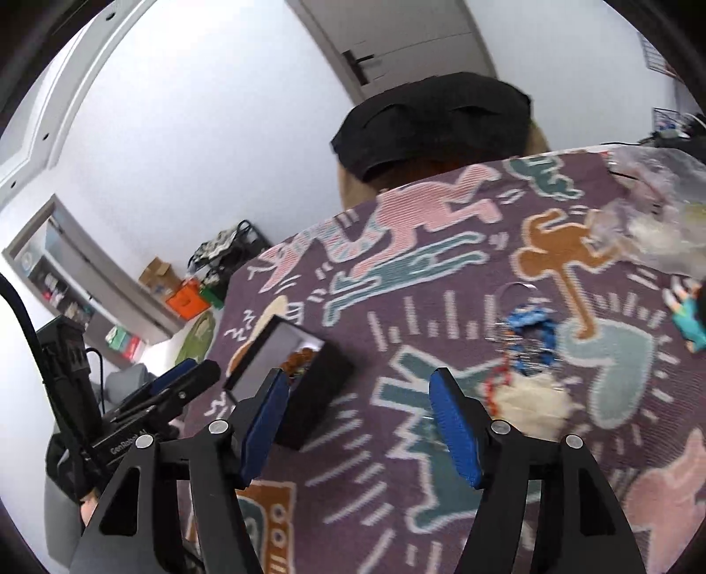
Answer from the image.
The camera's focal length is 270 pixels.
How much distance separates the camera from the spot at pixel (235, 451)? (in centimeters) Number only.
6.5
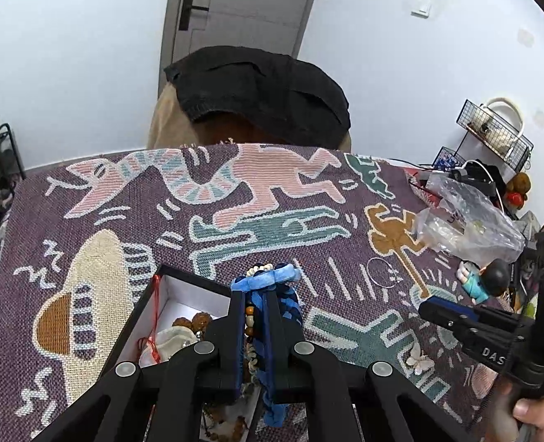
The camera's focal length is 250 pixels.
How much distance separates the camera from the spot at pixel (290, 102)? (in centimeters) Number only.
56.9
